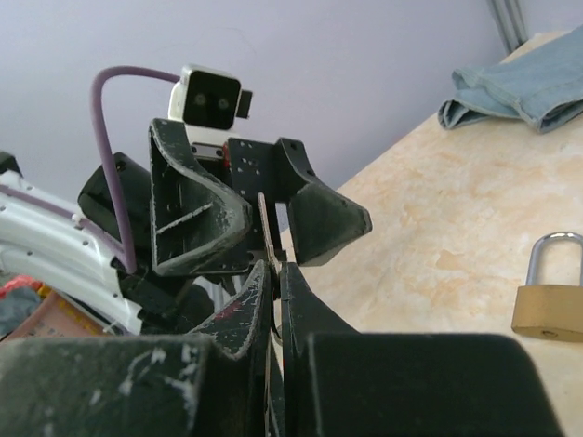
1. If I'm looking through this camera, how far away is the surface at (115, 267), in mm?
353 mm.
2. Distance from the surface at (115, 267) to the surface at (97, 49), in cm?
43.4 cm.
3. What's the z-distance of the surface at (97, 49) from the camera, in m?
0.596 m.
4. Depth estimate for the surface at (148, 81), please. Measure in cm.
62.7 cm.
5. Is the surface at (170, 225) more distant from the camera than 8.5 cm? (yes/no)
Yes.
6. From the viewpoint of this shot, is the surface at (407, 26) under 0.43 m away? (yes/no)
No.
